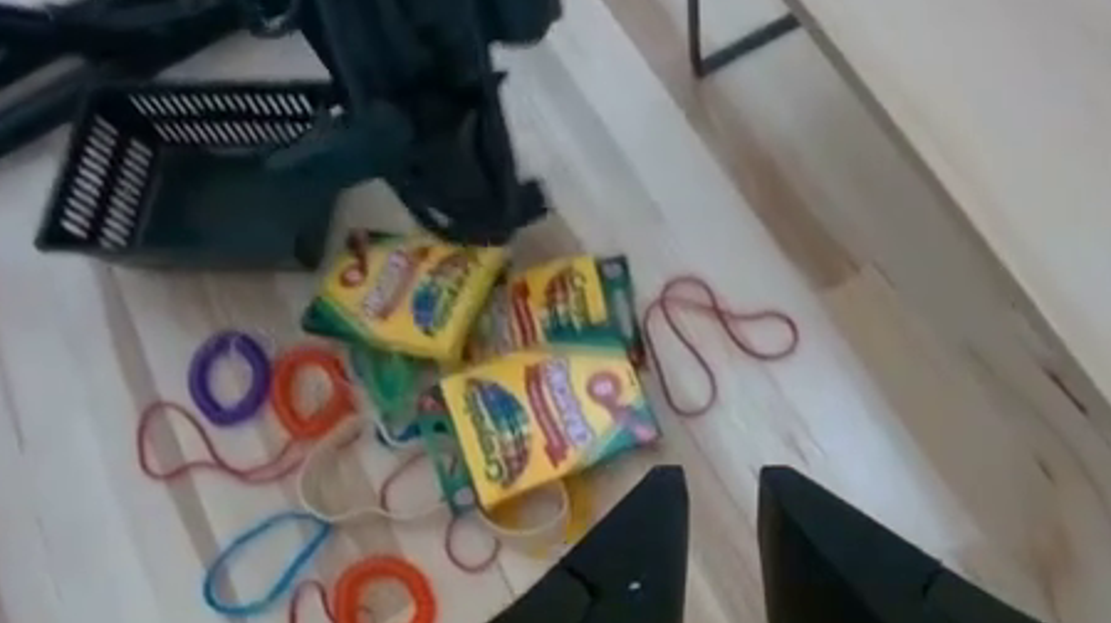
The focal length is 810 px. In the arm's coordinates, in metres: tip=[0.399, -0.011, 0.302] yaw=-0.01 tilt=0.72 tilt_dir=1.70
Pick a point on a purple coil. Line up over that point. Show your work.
Purple coil: pixel (236, 414)
Spot straight below the gripper: (743, 608)
Offset right in the picture ≈ -0.282 m
Offset up in the picture ≈ 0.104 m
Picture right, in the arm's axes = (cos(yaw), sin(yaw)) = (cos(-0.01), sin(-0.01)) = (1.000, -0.010)
Picture up, in the arm's axes = (-sin(yaw), cos(yaw)) = (0.010, 1.000)
Move = offset right × picture right + offset up × picture up = -0.282 × (1.000, -0.010) + 0.104 × (0.010, 1.000) = (-0.281, 0.107) m
New position = tip + move = (0.399, -0.011) + (-0.281, 0.107) = (0.118, 0.096) m
Length of the move = √((-0.281)² + 0.107²) = 0.301 m
Lined up before the move (within 0.02 m)? 0.301 ≥ 0.02, so no
